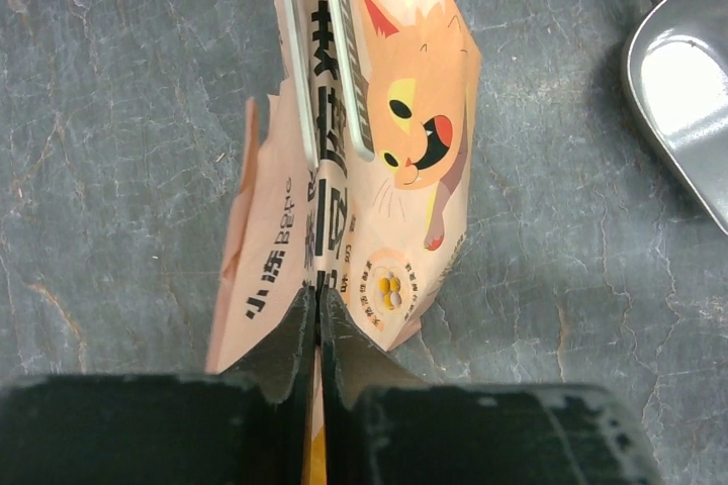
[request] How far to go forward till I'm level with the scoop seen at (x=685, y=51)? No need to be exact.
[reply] roughly 17 cm
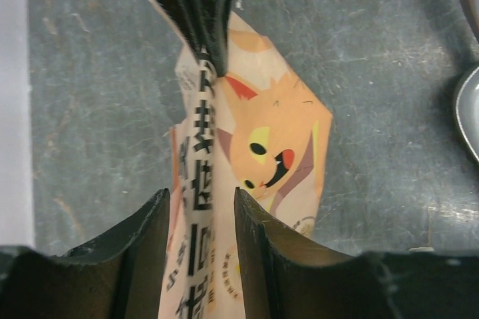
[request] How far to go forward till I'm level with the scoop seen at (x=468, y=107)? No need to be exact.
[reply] roughly 9 cm
